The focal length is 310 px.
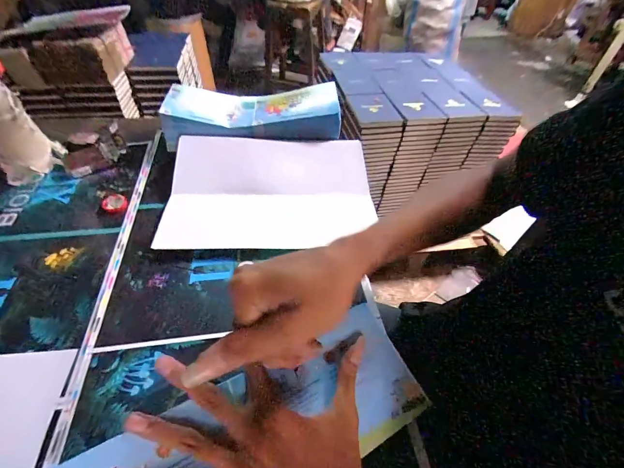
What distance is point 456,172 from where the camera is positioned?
4.058 ft

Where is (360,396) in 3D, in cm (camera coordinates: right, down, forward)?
(4.4, 14.8, 27.9)

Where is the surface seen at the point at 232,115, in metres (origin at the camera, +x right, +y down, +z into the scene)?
(-0.143, -0.213, 0.550)

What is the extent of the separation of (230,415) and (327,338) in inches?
4.13

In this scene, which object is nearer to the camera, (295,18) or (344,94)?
(344,94)

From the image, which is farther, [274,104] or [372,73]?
[372,73]

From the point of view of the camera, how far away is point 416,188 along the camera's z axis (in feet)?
4.12

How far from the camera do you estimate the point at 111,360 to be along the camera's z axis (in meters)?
0.32

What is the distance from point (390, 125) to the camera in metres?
1.03

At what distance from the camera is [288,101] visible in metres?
0.57

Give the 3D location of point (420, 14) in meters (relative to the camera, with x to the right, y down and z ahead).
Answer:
(0.767, -1.555, 2.170)

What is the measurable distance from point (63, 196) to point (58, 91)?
1113 millimetres

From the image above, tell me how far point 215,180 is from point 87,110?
1140 mm

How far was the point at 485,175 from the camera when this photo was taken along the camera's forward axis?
126.7cm

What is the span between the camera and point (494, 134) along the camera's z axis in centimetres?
115.5

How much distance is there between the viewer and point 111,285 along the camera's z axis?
1.227 ft

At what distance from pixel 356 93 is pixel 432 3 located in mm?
1606

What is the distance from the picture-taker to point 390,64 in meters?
1.35

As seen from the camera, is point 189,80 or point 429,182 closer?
point 429,182

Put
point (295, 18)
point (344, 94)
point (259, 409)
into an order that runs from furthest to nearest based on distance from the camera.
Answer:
1. point (295, 18)
2. point (344, 94)
3. point (259, 409)

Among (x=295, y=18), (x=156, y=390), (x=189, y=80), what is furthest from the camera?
(x=295, y=18)

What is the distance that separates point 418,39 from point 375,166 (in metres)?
1.82
